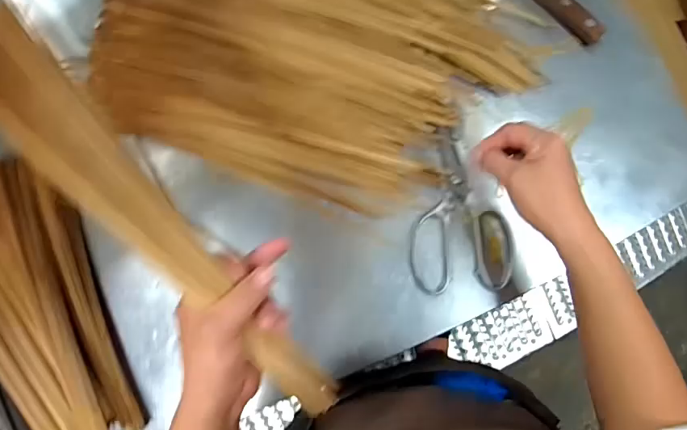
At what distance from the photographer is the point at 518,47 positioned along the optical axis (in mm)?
539

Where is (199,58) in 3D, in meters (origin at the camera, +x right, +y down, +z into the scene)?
(-0.164, -0.186, 0.550)

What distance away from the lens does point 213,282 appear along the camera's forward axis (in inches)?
13.63

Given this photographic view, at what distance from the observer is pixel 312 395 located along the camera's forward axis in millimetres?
360

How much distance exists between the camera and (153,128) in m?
0.59

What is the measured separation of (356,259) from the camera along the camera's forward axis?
553 millimetres

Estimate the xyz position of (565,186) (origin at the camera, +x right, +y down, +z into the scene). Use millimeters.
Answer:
(177, -25, 371)

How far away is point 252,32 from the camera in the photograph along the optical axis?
0.54 meters

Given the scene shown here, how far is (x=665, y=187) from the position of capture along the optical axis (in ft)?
1.73

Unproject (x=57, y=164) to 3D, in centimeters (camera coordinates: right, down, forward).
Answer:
(-20.6, -4.1, 32.1)

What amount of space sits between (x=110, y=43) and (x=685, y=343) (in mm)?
1767

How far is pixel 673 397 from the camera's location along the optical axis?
12.78 inches

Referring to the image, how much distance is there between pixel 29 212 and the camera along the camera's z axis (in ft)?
1.77
